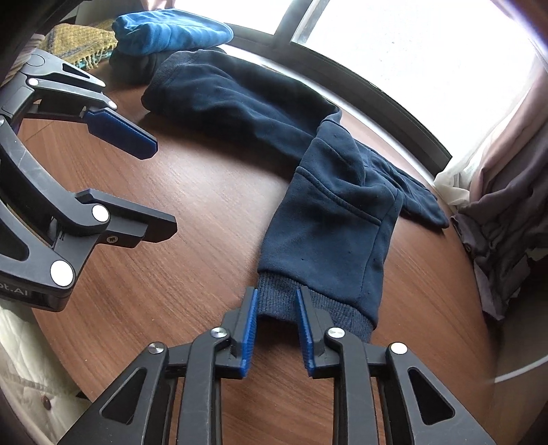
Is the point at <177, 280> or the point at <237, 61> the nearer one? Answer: point at <177, 280>
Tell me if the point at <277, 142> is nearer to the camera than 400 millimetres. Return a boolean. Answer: true
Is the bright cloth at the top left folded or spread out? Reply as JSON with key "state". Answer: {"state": "folded"}
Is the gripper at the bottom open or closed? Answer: The gripper is open.
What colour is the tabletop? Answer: Reddish brown
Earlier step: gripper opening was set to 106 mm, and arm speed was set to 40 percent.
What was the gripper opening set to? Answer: 106 mm
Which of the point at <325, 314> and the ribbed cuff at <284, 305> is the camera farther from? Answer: ribbed cuff at <284, 305>
